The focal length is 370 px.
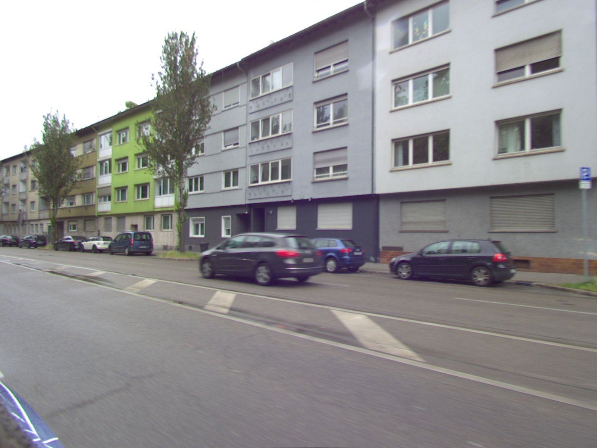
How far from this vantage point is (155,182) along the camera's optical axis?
1345 inches

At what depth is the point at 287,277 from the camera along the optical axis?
9.58 metres

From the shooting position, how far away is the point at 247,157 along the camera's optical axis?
25823mm

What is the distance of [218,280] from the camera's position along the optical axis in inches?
433

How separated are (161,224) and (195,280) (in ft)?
81.6

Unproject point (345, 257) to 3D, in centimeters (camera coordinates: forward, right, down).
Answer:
(983, 125, 85)

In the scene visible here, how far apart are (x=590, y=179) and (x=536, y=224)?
11.7 feet

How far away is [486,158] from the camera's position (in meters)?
15.1

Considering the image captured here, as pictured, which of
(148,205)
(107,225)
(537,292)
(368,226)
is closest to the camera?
(537,292)

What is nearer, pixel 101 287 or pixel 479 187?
pixel 101 287

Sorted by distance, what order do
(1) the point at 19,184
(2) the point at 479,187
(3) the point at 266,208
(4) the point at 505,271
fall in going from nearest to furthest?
(4) the point at 505,271 < (2) the point at 479,187 < (3) the point at 266,208 < (1) the point at 19,184

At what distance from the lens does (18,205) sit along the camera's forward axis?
192ft

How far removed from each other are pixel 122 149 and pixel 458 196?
33461mm

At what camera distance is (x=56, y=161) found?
39.5 metres

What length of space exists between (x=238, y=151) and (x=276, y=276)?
18173mm

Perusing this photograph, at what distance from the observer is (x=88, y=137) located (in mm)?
43579

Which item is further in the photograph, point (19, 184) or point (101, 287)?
point (19, 184)

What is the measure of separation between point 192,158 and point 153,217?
765cm

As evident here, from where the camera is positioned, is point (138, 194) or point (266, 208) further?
point (138, 194)

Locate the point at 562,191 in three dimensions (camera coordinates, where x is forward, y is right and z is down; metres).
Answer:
(13.60, 9.94, -1.18)

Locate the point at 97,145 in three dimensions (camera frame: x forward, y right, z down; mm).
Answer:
(41728, -21893, -8373)

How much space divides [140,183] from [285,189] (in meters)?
19.1

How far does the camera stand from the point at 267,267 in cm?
1018
